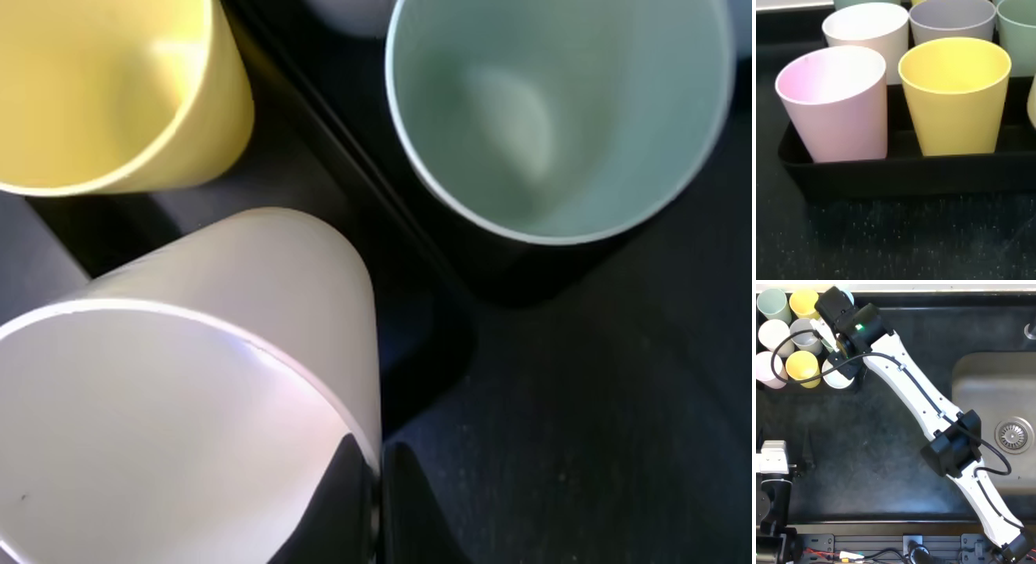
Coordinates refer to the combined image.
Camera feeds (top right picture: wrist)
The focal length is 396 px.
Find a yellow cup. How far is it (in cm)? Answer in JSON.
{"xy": [954, 97], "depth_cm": 24.6}
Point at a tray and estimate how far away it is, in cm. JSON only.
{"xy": [963, 168], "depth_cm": 26.7}
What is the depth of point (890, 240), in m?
0.26
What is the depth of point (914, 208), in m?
0.28
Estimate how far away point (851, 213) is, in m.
0.28
